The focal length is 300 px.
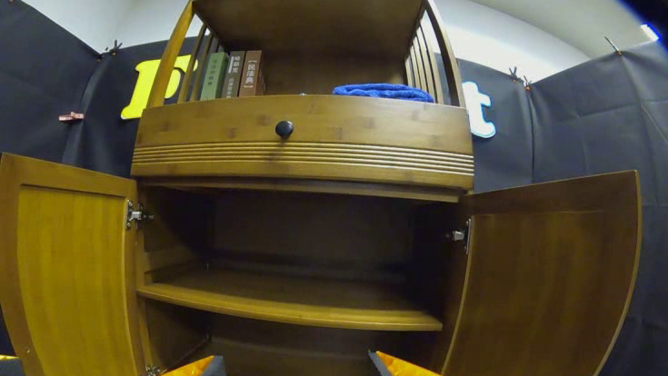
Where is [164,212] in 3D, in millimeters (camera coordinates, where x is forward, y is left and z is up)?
(490, 325, -46)

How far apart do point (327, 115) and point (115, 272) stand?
42.0cm

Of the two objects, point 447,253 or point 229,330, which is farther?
point 229,330

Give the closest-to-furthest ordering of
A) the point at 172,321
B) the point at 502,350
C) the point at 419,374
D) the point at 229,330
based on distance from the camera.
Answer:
the point at 419,374, the point at 502,350, the point at 172,321, the point at 229,330

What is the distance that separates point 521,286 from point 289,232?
58.8cm

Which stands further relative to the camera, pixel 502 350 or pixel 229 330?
pixel 229 330

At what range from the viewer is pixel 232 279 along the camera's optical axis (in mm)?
573

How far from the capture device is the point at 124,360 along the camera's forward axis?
0.30m

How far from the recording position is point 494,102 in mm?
1021

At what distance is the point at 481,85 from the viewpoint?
1.03 meters

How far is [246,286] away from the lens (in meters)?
0.52

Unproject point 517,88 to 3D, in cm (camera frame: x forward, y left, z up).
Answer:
(105.1, -83.1, 53.2)

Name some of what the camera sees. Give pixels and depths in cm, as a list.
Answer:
- inner shelf (291, 307): 42.5 cm
- shoe cabinet (300, 148): 39.9 cm

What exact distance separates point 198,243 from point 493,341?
2.122 ft

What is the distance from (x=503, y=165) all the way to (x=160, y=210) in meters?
1.09

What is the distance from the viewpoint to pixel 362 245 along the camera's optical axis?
74.0cm

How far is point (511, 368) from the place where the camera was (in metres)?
0.20

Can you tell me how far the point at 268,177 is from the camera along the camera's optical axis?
404 millimetres
